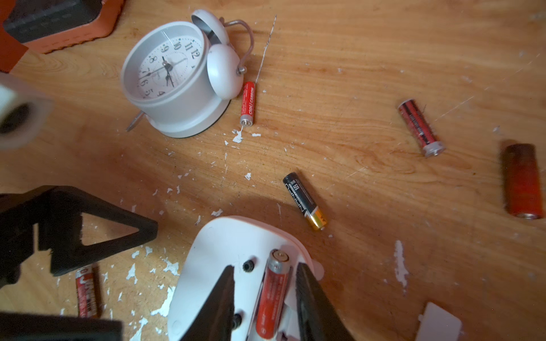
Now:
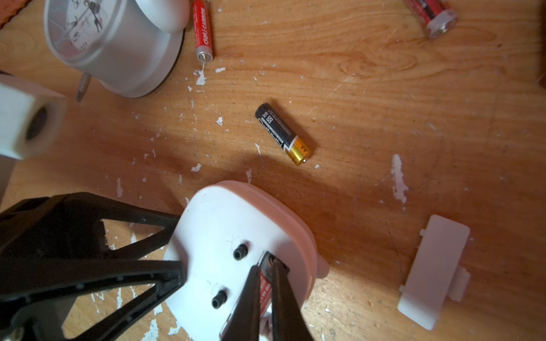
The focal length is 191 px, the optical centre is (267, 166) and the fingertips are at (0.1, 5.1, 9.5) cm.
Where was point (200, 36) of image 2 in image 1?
[246, 107]
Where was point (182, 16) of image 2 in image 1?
[236, 90]
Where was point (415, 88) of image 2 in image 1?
[414, 189]
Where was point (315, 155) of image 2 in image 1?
[330, 225]
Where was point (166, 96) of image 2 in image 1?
[202, 143]
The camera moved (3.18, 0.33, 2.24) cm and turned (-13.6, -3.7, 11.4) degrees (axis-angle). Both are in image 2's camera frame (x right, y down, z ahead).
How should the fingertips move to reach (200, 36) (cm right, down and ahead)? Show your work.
In image 1: (246, 107)
Lens distortion: small
Corrected for the turn = (246, 107) rotated by (13.6, 3.7, -11.4) degrees = (240, 58)
Shift in x = 240 − 200 = 40 px
Pixels from centre = 240 − 267 = -27 px
Depth = (focal length × move right − pixels from centre × move ahead) / shift = (191 × 3.18 − (-27) × 2.24) / 40 = (607.38 − (-60.48)) / 40 = 667.86 / 40 = 16.7 cm
Right of the camera ≈ -5.8 cm
Down from the camera ≈ -10.6 cm
From the fingertips = (right, down, depth) − fingertips = (-5.8, -10.6, 16.7) − (0.1, 5.1, 9.5) = (-5.9, -15.7, 7.2) cm
If I closed now, would that point be between the fingertips? no
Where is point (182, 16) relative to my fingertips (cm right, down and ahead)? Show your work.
In image 1: (236, 90)
Lens distortion: small
Corrected for the turn = (236, 90) rotated by (13.6, 3.7, -11.4) degrees = (224, 40)
Shift in x = 224 − 182 = 42 px
Pixels from centre = 224 − 267 = -43 px
Depth = (focal length × move right − pixels from centre × move ahead) / shift = (191 × 3.18 − (-43) × 2.24) / 42 = (607.38 − (-96.32)) / 42 = 703.7 / 42 = 16.8 cm
Right of the camera ≈ -7.4 cm
Down from the camera ≈ -12.3 cm
From the fingertips = (right, down, depth) − fingertips = (-7.4, -12.3, 16.8) − (0.1, 5.1, 9.5) = (-7.5, -17.4, 7.3) cm
If I closed now, would that point be between the fingertips? no
